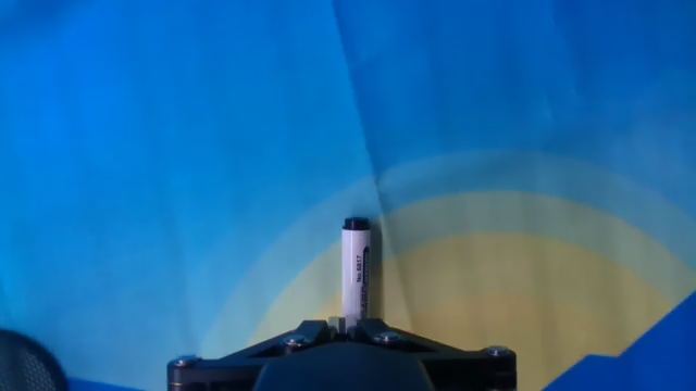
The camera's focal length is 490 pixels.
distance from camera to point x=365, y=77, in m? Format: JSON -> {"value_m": 0.269}
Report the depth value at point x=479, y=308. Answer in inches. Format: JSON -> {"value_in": 10.9}
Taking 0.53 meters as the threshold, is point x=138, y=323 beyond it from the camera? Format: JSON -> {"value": false}
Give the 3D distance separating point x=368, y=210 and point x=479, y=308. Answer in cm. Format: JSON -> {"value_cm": 8.4}
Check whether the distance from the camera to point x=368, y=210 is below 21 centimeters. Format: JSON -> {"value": false}
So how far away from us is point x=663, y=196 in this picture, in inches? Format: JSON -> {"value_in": 10.9}
